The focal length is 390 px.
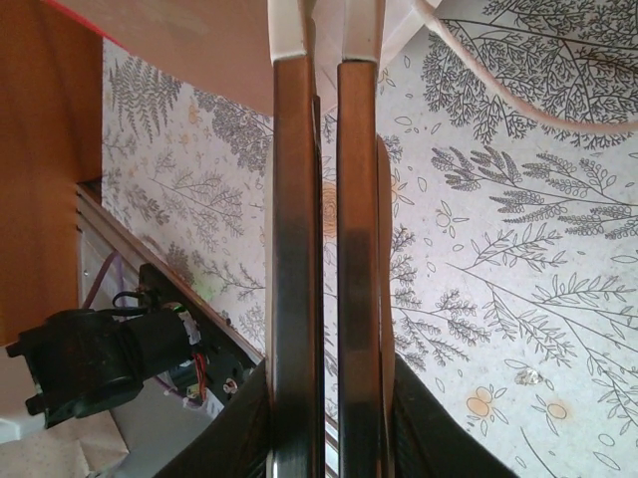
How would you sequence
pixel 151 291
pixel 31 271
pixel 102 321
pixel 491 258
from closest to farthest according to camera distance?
pixel 491 258
pixel 102 321
pixel 151 291
pixel 31 271

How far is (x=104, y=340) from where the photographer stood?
332 mm

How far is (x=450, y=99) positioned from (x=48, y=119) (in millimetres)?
536

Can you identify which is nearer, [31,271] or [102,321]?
[102,321]

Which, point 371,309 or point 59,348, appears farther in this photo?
point 59,348

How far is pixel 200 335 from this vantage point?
1.312ft

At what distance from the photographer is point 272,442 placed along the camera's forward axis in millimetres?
75

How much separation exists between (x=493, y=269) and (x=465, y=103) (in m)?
0.089

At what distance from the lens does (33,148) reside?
1.690 feet

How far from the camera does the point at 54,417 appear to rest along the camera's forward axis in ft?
0.969

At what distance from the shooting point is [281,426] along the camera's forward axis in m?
0.075

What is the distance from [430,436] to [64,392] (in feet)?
1.063

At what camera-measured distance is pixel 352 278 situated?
0.258 ft

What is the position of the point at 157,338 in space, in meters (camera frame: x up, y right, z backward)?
(-0.093, -0.159, -0.376)

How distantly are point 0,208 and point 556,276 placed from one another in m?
0.646

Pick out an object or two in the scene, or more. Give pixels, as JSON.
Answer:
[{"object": "white cord handle", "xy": [518, 100]}]

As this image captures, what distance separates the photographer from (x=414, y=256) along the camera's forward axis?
0.781ft

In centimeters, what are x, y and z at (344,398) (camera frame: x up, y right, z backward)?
(-3.1, 0.5, -7.6)
